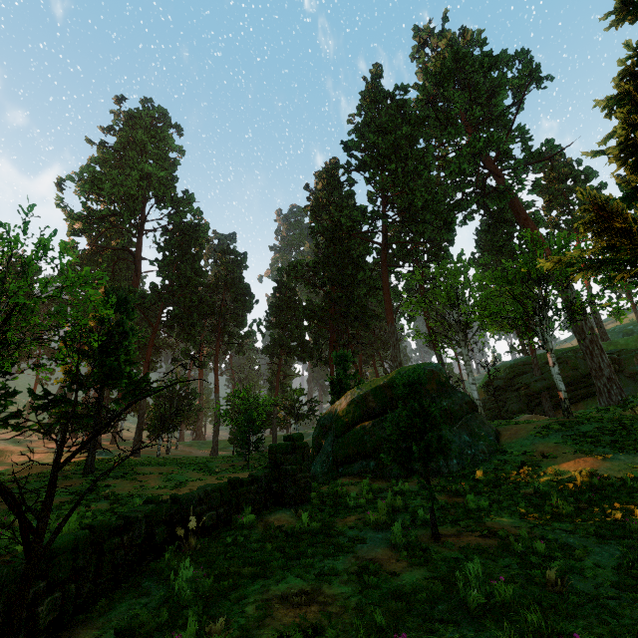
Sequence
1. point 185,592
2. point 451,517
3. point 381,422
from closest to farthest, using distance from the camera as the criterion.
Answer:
point 185,592 → point 451,517 → point 381,422

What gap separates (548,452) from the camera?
12.2 m

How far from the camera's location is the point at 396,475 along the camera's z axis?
1357cm

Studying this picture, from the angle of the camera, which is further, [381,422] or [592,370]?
[592,370]

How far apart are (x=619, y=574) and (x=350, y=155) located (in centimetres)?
4002

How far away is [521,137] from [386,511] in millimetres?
45880

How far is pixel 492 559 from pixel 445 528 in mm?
1980

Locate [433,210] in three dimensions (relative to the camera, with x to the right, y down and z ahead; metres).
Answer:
(11.94, -11.32, 33.38)

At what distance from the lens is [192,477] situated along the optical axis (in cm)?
1797

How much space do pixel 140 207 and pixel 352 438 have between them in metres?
45.9

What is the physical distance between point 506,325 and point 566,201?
126ft

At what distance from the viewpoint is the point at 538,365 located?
37.2 meters

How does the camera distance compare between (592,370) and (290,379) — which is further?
(290,379)

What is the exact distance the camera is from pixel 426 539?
266 inches

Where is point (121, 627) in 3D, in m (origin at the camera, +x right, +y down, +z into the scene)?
(-2.55, 3.97, 4.11)

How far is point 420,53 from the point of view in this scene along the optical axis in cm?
4469

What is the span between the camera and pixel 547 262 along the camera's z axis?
873cm

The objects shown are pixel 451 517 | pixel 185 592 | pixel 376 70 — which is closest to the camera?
pixel 185 592

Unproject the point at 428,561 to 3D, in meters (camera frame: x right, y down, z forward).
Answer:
(1.94, 4.30, 5.66)

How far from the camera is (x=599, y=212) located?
7711mm

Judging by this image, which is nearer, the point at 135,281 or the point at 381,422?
the point at 381,422

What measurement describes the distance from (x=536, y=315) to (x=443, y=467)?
10893 mm

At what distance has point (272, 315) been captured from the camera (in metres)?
45.7
